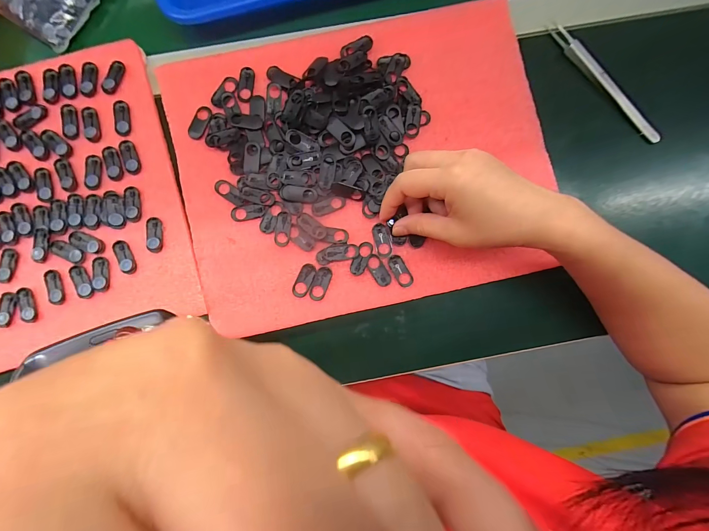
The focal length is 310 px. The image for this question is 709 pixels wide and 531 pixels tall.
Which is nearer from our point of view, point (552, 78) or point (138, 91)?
point (138, 91)

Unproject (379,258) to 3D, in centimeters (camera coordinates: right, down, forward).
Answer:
(2.2, -0.7, 28.3)

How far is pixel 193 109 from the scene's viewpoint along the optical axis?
28.7 cm

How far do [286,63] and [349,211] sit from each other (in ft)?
0.495

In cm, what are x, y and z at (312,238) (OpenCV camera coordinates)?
(-3.8, -2.5, 28.3)

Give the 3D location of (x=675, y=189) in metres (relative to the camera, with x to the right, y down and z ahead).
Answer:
(0.313, -0.074, 0.301)

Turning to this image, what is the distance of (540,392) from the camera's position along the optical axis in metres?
0.415

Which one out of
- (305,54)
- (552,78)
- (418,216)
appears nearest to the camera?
(418,216)

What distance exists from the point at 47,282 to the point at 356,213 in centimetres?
28.2

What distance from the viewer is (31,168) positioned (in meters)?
0.279

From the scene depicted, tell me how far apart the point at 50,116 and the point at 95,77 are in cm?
5.4

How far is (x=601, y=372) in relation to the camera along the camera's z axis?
326mm

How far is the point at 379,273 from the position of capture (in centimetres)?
28.3

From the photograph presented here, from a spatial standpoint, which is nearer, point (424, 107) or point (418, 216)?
point (418, 216)

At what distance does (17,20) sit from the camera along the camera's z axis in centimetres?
29.5

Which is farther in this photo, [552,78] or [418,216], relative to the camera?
[552,78]

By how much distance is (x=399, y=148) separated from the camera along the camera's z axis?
0.289 meters

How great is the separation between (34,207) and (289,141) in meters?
0.237

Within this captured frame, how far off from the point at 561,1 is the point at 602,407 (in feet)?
1.530

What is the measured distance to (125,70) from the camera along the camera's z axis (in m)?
0.286

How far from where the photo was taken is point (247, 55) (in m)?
0.291

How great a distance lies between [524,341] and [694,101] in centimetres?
39.4

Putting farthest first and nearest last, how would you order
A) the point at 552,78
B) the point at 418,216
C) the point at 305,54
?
the point at 552,78
the point at 305,54
the point at 418,216
